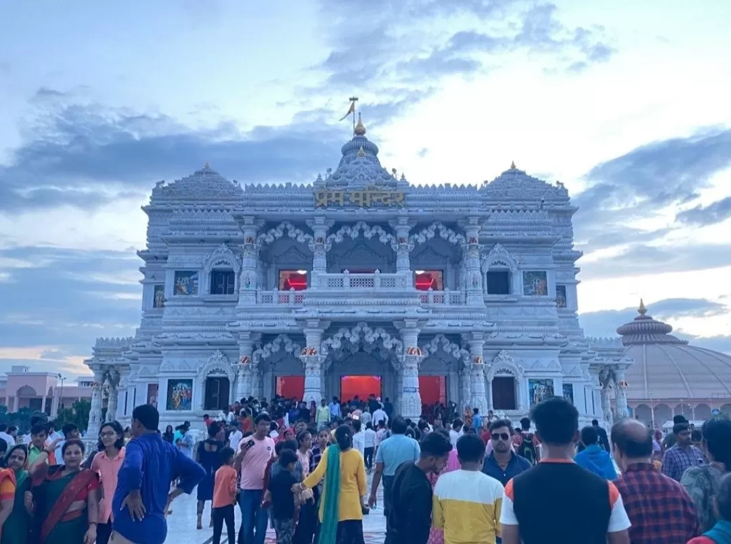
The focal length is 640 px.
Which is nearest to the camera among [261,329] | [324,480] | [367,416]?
[324,480]

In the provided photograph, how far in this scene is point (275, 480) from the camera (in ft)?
25.6

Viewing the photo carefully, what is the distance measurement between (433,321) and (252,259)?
8643 millimetres

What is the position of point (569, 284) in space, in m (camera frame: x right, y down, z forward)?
(11.28, 0.69, 35.22)

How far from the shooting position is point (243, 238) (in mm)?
31438

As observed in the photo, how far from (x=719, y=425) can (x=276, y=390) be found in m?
26.9

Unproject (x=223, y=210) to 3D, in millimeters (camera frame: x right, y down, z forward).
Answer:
(-7603, -3305, 34000)

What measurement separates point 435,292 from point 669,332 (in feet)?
165

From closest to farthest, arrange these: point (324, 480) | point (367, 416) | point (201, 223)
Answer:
point (324, 480) → point (367, 416) → point (201, 223)

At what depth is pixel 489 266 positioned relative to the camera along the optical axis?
3212cm

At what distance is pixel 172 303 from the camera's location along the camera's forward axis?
3186 cm

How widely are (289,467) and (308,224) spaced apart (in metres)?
22.0

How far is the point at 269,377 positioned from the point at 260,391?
81 cm

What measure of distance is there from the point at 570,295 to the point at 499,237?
5.93 metres

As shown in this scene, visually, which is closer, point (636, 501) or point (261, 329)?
point (636, 501)

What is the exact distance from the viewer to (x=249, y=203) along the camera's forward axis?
95.2 feet

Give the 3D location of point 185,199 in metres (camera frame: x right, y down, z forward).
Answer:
(-10.61, -4.26, 37.62)

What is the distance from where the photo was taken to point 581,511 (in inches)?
142

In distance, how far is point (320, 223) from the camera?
28.9 metres

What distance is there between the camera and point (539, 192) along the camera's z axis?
124ft

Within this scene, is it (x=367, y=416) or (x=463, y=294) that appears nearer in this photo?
(x=367, y=416)

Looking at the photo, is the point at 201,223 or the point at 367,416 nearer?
the point at 367,416

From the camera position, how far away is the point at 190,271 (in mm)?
32344
